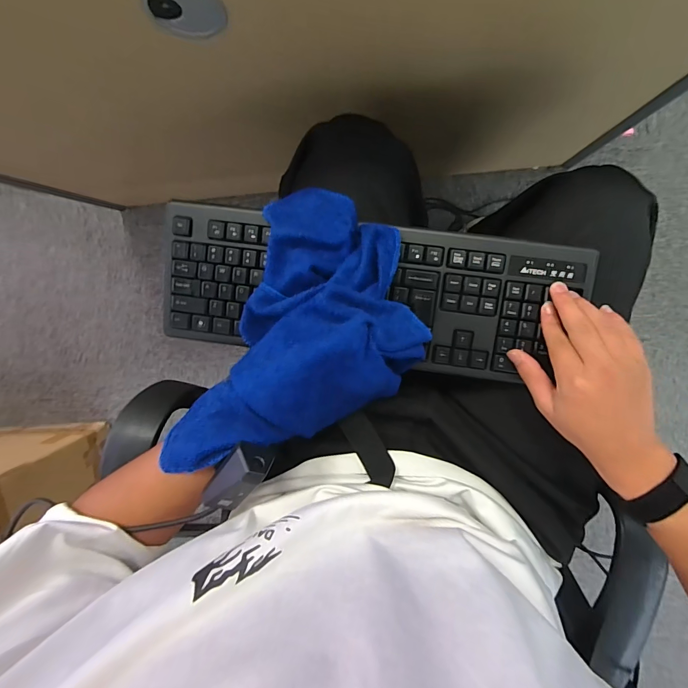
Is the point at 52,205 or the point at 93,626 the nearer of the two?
the point at 93,626

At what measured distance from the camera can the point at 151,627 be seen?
221 millimetres

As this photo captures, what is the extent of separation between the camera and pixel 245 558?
255mm

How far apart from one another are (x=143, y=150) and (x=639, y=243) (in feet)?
4.13

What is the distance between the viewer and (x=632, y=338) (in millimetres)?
317

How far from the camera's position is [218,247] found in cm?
39.4

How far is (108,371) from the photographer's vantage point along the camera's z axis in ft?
3.66

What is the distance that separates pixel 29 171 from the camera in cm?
97.0

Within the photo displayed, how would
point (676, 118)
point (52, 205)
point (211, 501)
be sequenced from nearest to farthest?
point (211, 501)
point (676, 118)
point (52, 205)

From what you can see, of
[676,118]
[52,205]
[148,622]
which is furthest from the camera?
[52,205]

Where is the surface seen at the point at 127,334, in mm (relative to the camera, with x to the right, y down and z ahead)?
(-594, -32, 1068)

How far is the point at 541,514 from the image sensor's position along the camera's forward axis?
41.6 centimetres

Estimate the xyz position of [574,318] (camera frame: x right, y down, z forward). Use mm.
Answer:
(215, -24, 327)

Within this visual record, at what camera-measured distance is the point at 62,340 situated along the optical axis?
1091 mm

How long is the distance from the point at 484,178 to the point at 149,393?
0.84m

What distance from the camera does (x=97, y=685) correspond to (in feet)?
0.63

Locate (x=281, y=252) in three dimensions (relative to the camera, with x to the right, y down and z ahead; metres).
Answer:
(-0.060, -0.091, 0.360)

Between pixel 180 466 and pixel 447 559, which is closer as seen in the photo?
pixel 447 559

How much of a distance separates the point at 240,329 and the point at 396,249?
0.605 feet

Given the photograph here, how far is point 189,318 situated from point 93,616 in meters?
0.26

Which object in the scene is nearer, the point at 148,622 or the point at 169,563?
the point at 148,622

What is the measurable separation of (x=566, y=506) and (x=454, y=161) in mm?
782

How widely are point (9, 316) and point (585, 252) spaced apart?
1377mm
